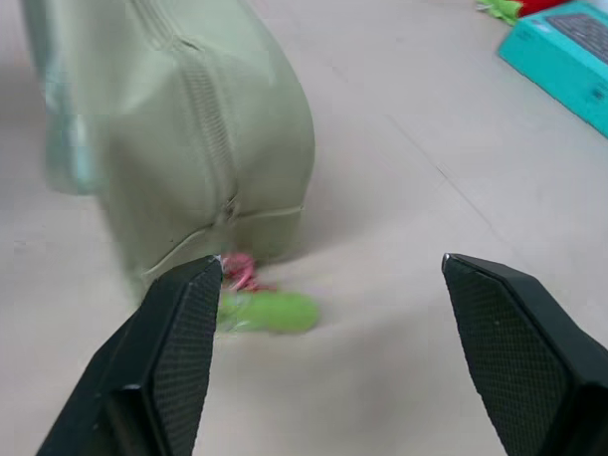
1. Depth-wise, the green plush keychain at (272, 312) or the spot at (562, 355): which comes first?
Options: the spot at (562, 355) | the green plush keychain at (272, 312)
the spot at (562, 355)
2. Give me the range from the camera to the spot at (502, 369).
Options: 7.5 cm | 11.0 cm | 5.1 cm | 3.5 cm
7.5 cm
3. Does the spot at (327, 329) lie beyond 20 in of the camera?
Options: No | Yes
No
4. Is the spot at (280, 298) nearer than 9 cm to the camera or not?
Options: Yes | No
No
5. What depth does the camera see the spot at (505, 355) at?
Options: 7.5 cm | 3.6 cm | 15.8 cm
7.5 cm
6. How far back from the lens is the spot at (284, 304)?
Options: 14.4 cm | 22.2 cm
22.2 cm
